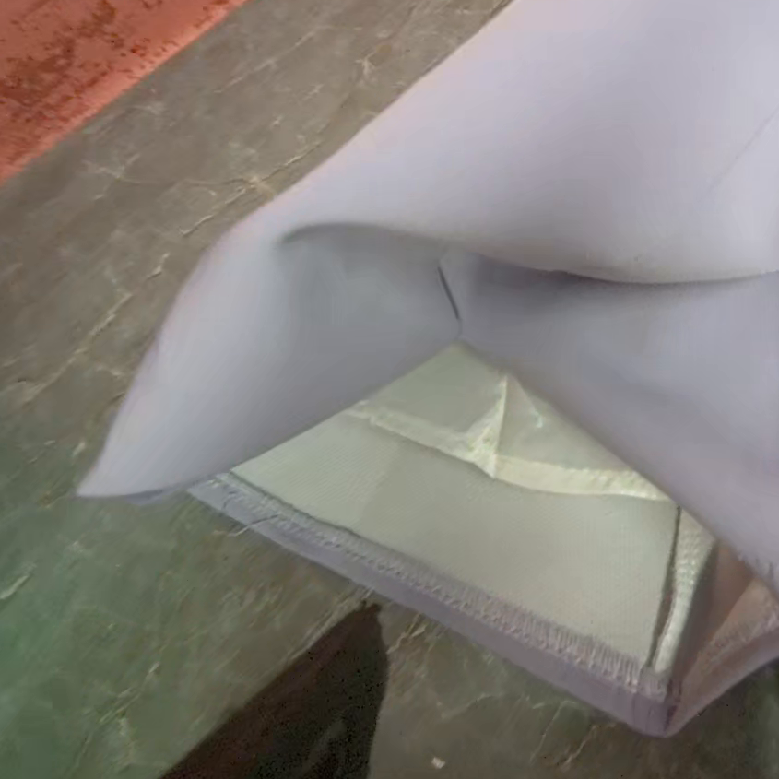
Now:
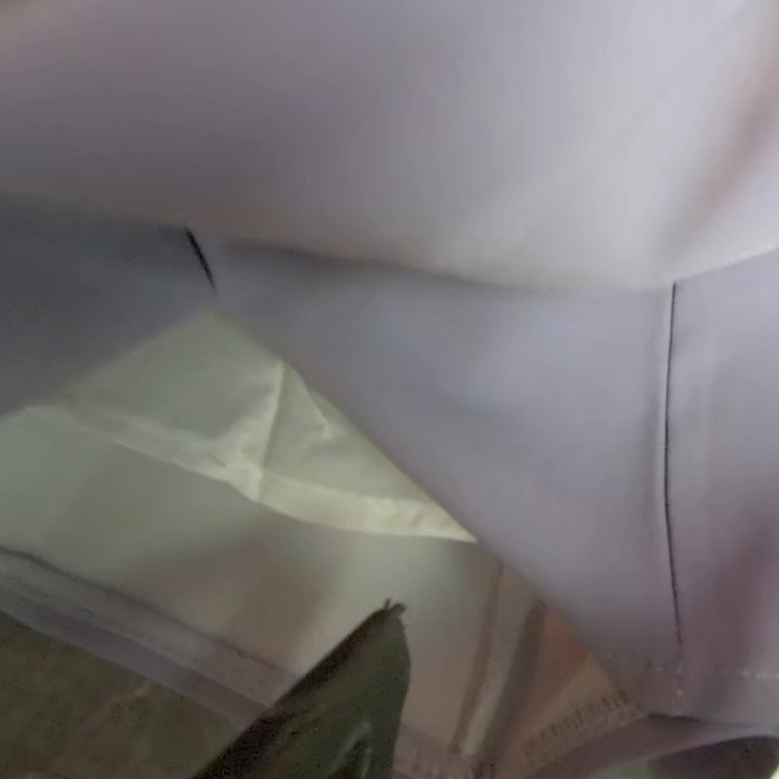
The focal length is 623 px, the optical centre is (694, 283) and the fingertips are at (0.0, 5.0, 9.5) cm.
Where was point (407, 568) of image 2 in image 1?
[605, 523]
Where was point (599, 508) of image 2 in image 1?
[748, 456]
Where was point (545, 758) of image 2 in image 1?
[720, 660]
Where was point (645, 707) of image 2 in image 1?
out of view
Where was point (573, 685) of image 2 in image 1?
[741, 603]
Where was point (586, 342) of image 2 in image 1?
[731, 325]
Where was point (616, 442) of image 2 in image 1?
[760, 403]
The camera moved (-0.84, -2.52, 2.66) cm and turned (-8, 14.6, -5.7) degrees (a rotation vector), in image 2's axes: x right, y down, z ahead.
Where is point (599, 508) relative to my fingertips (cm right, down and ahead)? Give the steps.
In image 1: (748, 456)
Lens distortion: small
Without the rotation = (748, 456) rotated by (8, -14.6, 5.7) degrees = (576, 363)
Disparity in y = 363 - 508 = -145 px
Pixels from centre = 363 - 283 = 80 px
Depth = (focal length * move down - pixels from centre * move ahead) / disparity = (623 * (-2.52) - 80 * 2.66) / (-145) = (-1569.96 - 212.8) / (-145) = -1782.76 / (-145) = 12.3 cm
Right of the camera ~ -1.9 cm
Down from the camera ~ 4.2 cm
Offset = (right, down, depth) - fingertips = (-1.9, 4.2, 12.3) - (0.0, 5.0, 9.5) = (-1.9, -0.8, 2.8) cm
Between the fingers? no
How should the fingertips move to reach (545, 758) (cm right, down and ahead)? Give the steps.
In image 1: (720, 660)
Lens distortion: small
Without the rotation = (720, 660) rotated by (8, -14.6, 5.7) degrees = (531, 551)
Disparity in y = 551 - 758 = -207 px
Pixels from centre = 551 - 283 = 268 px
Depth = (focal length * move down - pixels from centre * move ahead) / disparity = (623 * (-2.52) - 268 * 2.66) / (-207) = (-1569.96 - 712.88) / (-207) = -2282.84 / (-207) = 11.0 cm
Right of the camera ~ -2.6 cm
Down from the camera ~ 7.9 cm
Offset = (right, down, depth) - fingertips = (-2.6, 7.9, 11.0) - (0.0, 5.0, 9.5) = (-2.6, 2.9, 1.5) cm
Between the fingers? no
